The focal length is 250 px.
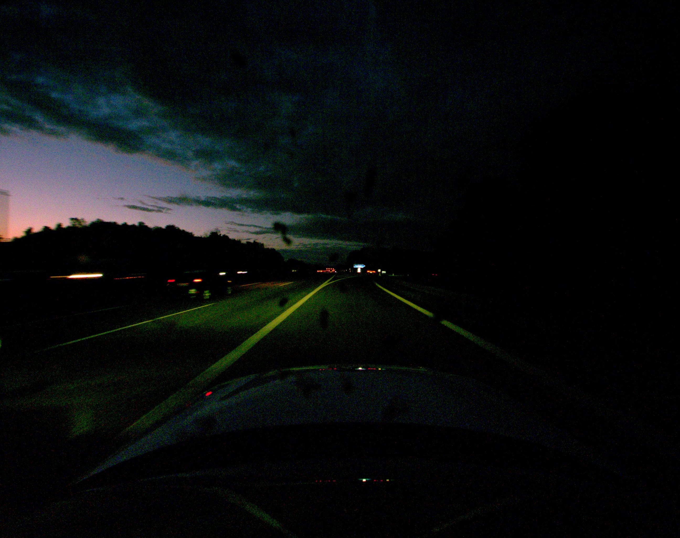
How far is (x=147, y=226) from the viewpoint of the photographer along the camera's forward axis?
7924cm

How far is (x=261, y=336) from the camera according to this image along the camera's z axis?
5.71m

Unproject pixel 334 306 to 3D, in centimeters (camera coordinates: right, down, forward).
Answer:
(-40, 151, 1004)

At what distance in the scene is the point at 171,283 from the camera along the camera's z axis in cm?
1033

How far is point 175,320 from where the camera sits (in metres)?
7.57

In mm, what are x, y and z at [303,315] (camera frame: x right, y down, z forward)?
(-1330, 1503, 8155)

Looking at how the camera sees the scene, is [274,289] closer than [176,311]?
No

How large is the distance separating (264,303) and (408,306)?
20.1 ft

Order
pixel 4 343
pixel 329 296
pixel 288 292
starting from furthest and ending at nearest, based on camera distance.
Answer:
pixel 288 292 → pixel 329 296 → pixel 4 343

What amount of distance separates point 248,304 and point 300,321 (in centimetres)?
472

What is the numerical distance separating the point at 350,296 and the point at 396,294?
3030mm

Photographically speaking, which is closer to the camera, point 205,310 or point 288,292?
point 205,310

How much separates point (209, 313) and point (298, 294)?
607cm

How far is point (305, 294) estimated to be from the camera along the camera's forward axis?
48.0ft

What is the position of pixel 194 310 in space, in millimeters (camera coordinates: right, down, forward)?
(-5642, 1575, 9556)

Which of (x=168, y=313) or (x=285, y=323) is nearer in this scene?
(x=285, y=323)

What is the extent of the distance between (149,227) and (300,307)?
92.5 metres

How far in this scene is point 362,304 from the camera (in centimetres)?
1046

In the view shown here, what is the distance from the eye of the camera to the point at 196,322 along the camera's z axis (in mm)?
7284

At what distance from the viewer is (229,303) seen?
11143mm

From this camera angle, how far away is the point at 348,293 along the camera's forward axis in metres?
14.9

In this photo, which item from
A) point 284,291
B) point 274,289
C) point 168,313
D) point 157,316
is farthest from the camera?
point 274,289

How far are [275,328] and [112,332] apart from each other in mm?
3918
